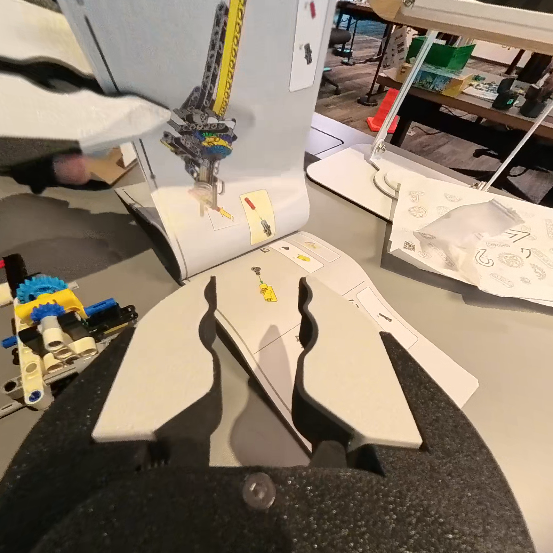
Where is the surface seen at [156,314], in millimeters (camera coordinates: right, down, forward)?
(-42, 14, 95)

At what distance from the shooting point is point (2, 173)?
135 mm

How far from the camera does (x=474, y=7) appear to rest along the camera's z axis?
0.292 metres

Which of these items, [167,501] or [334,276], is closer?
[167,501]

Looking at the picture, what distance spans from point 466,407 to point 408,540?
181mm

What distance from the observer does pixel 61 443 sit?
0.054m

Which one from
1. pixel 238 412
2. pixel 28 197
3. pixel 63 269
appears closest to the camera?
pixel 238 412

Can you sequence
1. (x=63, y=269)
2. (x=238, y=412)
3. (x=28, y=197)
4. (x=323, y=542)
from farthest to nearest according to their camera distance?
1. (x=28, y=197)
2. (x=63, y=269)
3. (x=238, y=412)
4. (x=323, y=542)

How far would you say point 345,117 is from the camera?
3214 mm

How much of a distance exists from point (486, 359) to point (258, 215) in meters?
0.206

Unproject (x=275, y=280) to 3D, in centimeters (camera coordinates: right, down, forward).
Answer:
(-0.2, 0.4, 21.6)

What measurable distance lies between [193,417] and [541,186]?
3.336m

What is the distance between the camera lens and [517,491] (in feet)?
0.509

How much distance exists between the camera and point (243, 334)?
0.586 feet

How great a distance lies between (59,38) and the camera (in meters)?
0.137

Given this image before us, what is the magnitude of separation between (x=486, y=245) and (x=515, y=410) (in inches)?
6.06

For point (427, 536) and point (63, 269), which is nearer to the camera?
point (427, 536)

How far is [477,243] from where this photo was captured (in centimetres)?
28.1

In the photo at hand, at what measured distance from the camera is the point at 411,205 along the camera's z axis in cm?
32.5

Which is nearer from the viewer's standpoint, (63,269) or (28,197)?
(63,269)

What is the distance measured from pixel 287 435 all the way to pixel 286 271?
11.8 centimetres

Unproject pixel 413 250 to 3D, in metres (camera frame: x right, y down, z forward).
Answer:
(0.131, -0.023, 0.285)

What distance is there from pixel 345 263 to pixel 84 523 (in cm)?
22.2
